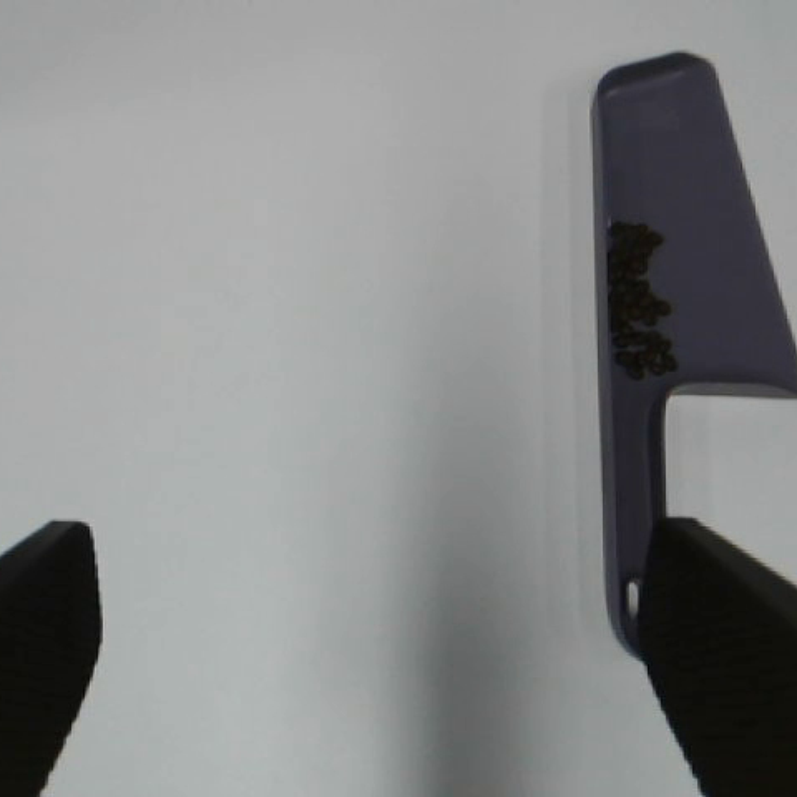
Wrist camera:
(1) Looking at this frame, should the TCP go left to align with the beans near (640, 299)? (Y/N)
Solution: N
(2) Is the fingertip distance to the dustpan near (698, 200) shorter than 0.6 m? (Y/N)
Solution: Y
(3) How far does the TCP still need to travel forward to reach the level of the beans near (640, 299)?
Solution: approx. 0.354 m
